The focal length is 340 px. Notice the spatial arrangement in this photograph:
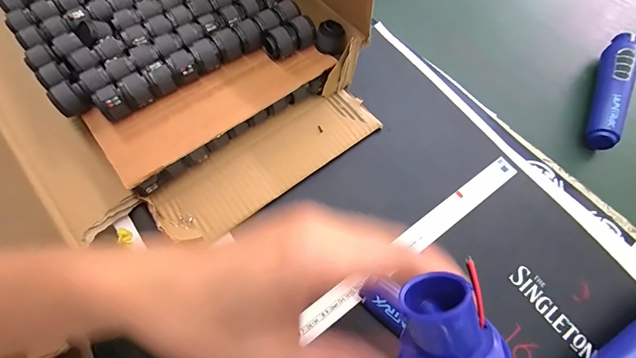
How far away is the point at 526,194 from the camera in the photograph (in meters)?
0.361

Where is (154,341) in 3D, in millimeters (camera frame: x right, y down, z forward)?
(-69, 69, 146)

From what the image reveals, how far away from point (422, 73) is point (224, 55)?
0.230m

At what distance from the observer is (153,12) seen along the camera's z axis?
1.192ft

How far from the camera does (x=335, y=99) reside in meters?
0.388

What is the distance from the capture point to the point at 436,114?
39.3 cm

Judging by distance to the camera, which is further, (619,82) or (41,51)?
(619,82)

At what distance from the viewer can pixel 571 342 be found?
0.307m

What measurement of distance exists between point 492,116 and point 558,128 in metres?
0.124

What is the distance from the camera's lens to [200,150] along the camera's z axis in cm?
32.8

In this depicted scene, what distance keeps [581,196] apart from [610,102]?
0.120 m

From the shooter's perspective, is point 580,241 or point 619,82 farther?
point 619,82

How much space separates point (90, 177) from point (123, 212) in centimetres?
5.5

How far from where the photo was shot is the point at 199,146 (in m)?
0.323

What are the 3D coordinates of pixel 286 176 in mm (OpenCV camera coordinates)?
(-32, -3, 351)

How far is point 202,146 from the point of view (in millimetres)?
325

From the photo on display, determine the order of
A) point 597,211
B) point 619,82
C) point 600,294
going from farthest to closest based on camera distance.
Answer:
1. point 619,82
2. point 597,211
3. point 600,294

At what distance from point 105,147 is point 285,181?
17.0cm

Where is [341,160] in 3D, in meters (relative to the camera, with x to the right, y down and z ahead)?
(0.025, -0.019, 0.364)

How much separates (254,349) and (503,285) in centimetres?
27.3

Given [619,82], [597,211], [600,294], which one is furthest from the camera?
[619,82]

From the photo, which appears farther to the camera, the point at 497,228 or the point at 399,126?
the point at 399,126

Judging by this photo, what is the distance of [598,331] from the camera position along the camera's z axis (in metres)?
0.309
